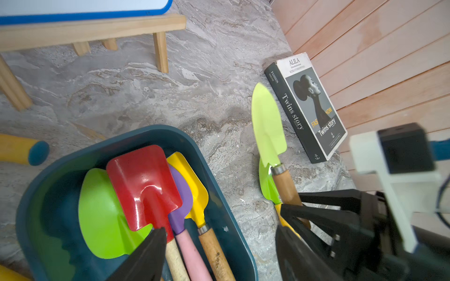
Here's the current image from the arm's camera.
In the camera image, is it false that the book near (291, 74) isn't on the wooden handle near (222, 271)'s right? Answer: yes
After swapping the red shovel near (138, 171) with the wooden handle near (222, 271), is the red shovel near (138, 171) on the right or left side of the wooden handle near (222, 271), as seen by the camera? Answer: right
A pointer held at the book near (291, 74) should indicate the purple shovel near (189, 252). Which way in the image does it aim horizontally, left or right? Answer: left
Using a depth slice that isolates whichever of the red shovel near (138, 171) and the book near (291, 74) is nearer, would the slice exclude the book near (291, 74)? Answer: yes
